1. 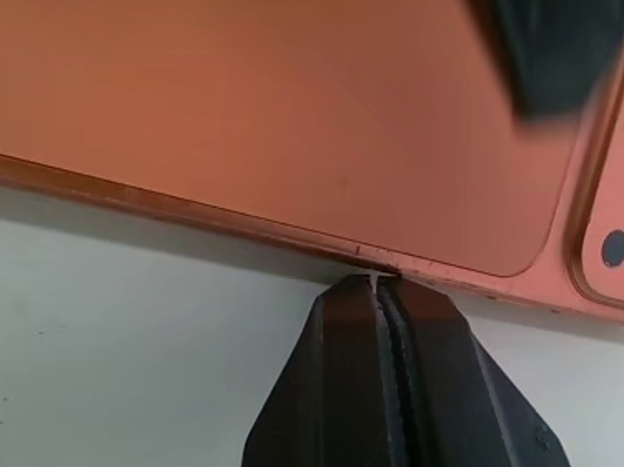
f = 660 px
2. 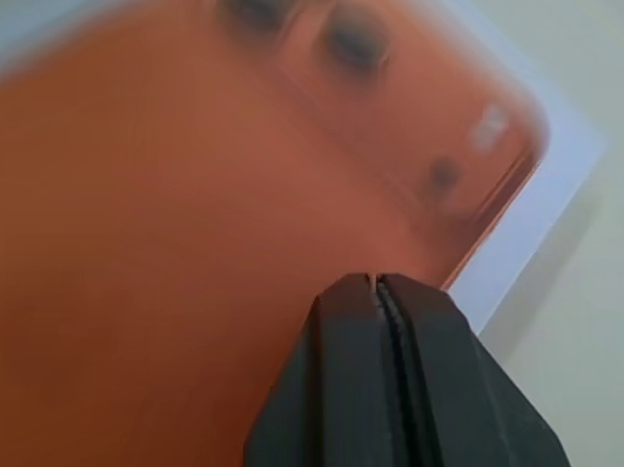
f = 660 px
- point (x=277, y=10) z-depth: 13.5 centimetres.
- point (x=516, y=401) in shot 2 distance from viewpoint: 6.9 centimetres.
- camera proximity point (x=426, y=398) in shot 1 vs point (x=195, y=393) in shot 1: Point (x=426, y=398) in shot 1.
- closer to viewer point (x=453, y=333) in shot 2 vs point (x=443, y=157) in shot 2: Point (x=453, y=333) in shot 2.
